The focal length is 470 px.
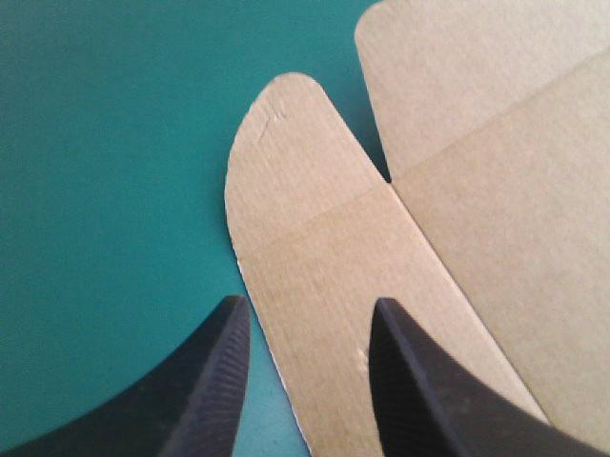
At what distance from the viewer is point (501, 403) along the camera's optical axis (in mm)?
75

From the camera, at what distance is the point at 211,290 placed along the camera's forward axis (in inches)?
10.46

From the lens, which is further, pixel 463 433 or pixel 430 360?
pixel 430 360

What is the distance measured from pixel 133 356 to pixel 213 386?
0.188 m

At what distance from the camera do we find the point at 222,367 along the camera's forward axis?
9.0cm

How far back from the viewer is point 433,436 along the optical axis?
69 mm

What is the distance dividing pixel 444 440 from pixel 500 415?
0.012m

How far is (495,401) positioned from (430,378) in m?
0.011

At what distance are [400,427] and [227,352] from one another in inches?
1.43

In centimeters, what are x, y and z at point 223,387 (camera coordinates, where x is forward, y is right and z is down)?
(9.1, -1.6, 3.5)

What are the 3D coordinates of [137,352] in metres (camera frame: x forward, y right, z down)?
(0.251, -0.088, 0.078)

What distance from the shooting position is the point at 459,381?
0.266 ft

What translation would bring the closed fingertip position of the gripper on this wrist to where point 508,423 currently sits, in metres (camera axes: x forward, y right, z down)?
(-0.054, 0.028, -0.001)

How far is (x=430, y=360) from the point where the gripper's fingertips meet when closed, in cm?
4.1

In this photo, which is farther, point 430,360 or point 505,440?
point 430,360

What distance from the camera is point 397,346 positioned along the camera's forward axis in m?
0.093

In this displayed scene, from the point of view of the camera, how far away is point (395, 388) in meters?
0.095

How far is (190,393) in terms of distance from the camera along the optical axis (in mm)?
75

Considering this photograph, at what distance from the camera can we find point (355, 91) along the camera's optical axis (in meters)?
0.332

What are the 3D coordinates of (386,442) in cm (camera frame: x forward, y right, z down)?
(10.3, 1.8, 5.1)

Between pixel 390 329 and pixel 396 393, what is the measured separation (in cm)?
1.2

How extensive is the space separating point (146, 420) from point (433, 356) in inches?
2.04
